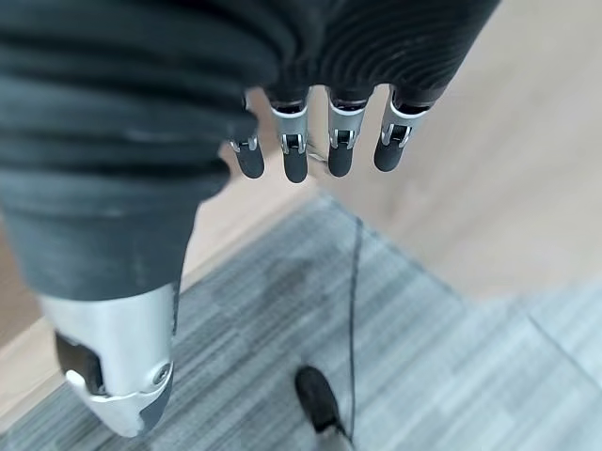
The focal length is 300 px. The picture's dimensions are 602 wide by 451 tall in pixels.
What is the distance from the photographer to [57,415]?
1.904 feet

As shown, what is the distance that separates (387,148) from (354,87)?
0.084 meters

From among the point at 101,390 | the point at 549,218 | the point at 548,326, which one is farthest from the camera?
the point at 548,326

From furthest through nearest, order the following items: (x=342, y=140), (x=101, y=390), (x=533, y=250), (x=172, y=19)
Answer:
1. (x=533, y=250)
2. (x=342, y=140)
3. (x=101, y=390)
4. (x=172, y=19)

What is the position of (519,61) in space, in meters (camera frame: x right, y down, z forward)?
(0.164, -0.124, 0.206)

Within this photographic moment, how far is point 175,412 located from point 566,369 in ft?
2.608

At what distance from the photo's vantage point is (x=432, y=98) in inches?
3.43

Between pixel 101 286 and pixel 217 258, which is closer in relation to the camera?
pixel 101 286

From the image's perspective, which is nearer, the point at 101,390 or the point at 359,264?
the point at 101,390

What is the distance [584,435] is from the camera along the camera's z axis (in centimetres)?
56.5

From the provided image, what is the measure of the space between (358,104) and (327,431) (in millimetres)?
616

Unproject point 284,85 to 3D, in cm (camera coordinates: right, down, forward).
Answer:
(0.0, -3.8, 7.3)

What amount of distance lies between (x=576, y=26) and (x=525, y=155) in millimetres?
109

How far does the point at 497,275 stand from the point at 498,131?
0.843 feet

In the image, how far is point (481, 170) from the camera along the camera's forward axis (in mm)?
302

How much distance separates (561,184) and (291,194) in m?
0.437

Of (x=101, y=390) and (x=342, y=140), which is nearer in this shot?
(x=101, y=390)

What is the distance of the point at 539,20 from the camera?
180 millimetres

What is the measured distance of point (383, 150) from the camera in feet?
0.499

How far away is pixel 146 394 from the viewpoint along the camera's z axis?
120 millimetres

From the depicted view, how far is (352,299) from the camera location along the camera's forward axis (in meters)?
0.627

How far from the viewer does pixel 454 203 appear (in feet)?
1.210

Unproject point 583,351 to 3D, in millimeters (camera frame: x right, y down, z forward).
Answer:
(619, 237, 603)
